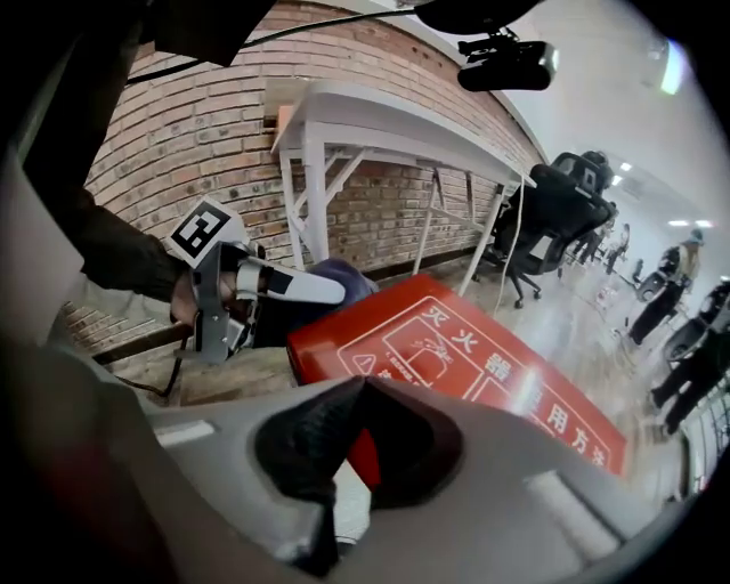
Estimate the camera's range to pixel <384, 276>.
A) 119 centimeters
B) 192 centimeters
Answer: A
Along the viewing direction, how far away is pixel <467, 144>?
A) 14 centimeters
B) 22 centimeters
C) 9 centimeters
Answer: B
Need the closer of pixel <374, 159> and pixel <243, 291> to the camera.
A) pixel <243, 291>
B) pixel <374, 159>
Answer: A
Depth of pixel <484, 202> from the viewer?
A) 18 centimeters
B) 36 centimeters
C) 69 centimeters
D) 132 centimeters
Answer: D
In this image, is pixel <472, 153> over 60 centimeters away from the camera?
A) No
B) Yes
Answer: A
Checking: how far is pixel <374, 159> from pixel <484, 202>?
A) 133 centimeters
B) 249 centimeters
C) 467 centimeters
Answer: A
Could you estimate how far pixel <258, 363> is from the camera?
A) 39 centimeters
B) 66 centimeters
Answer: B
